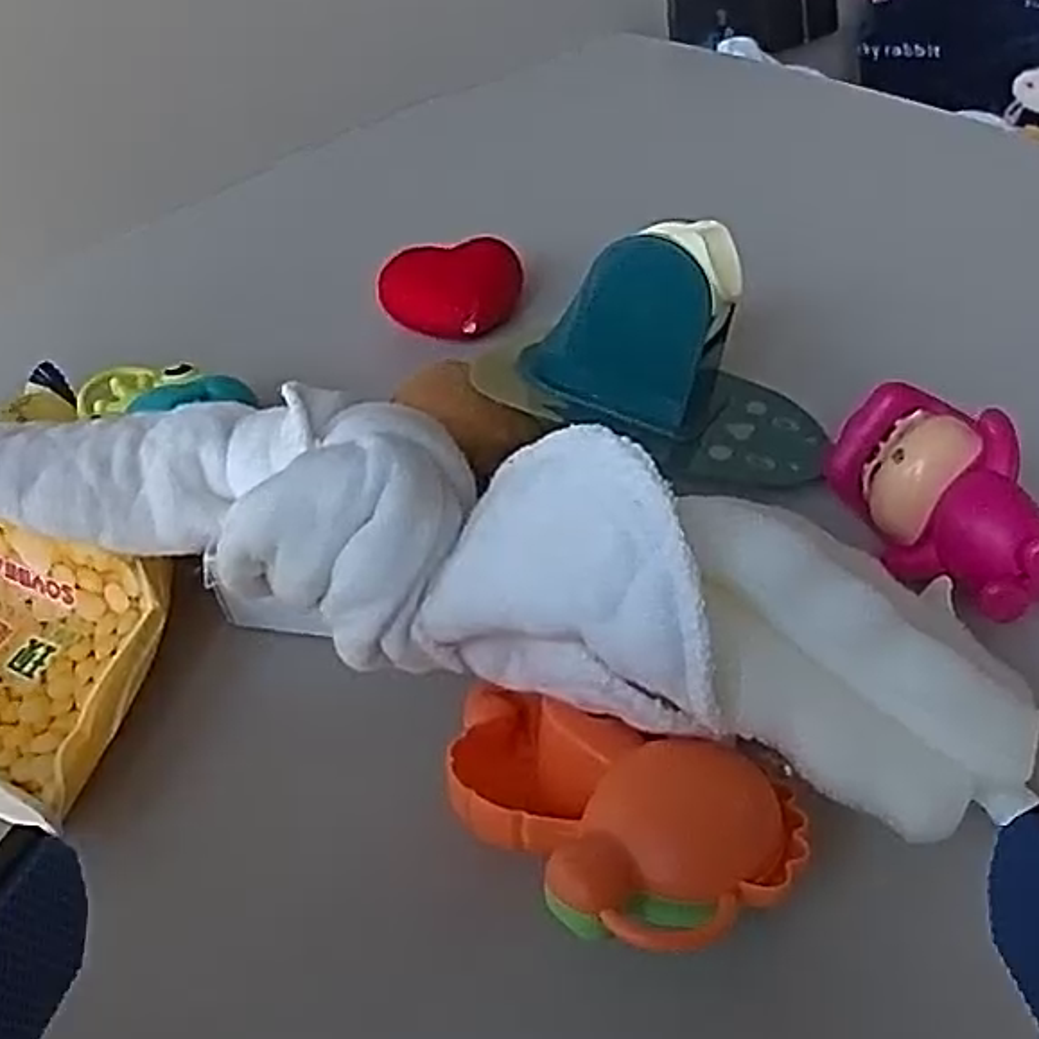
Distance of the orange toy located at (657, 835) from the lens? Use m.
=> About 0.182 m.
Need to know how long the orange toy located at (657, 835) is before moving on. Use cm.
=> About 6.6 cm.
